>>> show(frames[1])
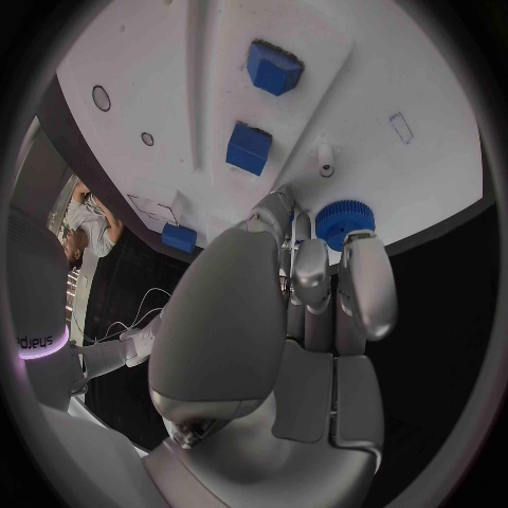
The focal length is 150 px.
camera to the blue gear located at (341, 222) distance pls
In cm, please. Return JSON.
{"result_cm": 11.0}
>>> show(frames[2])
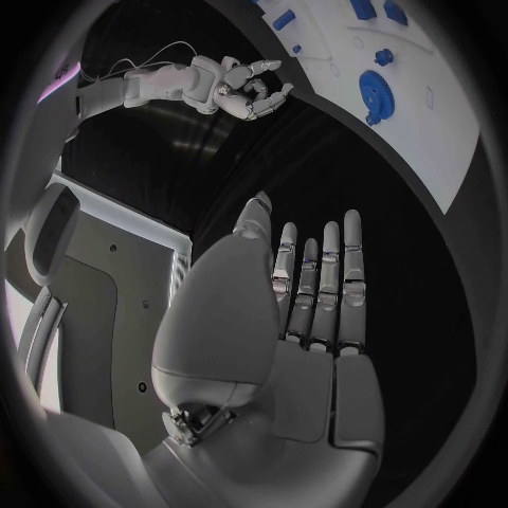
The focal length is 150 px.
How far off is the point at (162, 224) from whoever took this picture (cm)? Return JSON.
{"result_cm": 150.0}
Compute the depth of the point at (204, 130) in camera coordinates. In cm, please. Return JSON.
{"result_cm": 93.7}
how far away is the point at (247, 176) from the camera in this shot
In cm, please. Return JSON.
{"result_cm": 100.7}
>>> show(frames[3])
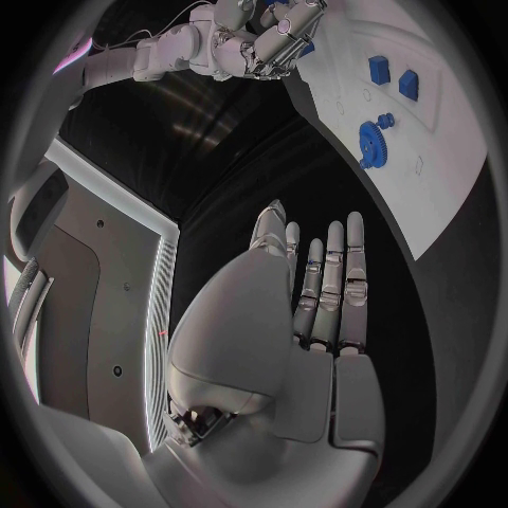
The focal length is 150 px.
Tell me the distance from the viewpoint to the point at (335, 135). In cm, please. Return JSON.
{"result_cm": 27.0}
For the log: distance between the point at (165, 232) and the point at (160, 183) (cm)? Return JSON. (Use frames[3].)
{"result_cm": 46.3}
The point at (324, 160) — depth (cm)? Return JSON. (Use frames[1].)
{"result_cm": 6.8}
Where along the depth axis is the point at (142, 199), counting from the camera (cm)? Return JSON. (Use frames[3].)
{"result_cm": 132.6}
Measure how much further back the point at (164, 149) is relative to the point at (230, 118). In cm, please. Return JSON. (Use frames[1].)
{"result_cm": 2.3}
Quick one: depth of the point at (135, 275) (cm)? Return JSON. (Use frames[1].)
{"result_cm": 104.2}
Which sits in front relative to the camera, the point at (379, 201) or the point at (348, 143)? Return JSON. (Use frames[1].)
{"result": "point at (348, 143)"}
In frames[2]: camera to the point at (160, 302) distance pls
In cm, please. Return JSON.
{"result_cm": 129.9}
